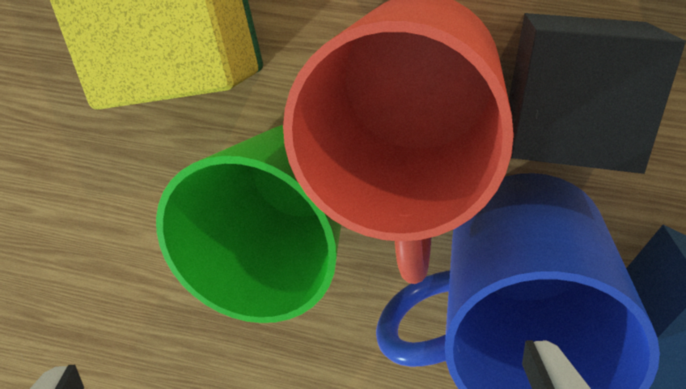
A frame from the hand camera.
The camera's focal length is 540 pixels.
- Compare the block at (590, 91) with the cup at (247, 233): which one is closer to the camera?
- the block
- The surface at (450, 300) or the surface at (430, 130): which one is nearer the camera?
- the surface at (450, 300)
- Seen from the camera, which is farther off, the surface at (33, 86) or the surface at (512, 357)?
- the surface at (33, 86)
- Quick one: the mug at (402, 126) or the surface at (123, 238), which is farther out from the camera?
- the surface at (123, 238)
